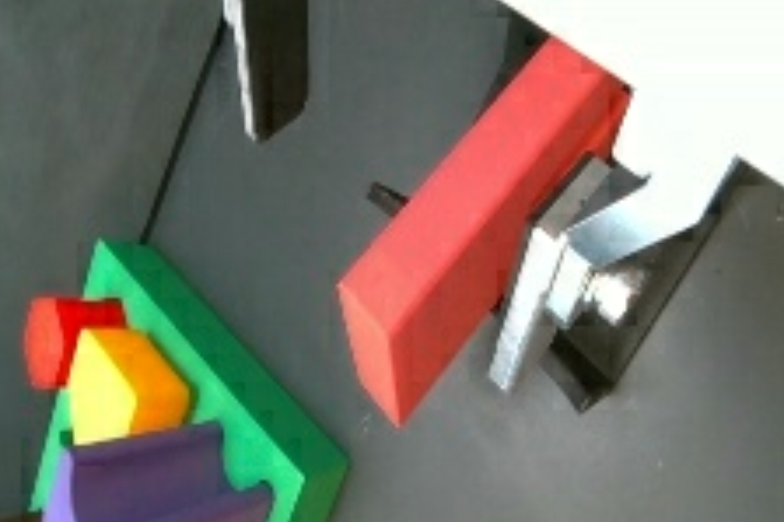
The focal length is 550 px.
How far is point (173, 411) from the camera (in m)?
0.341
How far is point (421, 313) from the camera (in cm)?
18.3
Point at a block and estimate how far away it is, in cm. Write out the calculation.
Location: (120, 383)
Edge pixels: (71, 388), (179, 375)
Apparent span = √((179 - 71)² + (388 - 375)²) = 109 px
Real span ≈ 6.7 cm
Distance from the camera = focal length · real span / apparent span = 550 · 6.7 / 109 = 33.8 cm
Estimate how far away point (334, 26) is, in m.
0.361
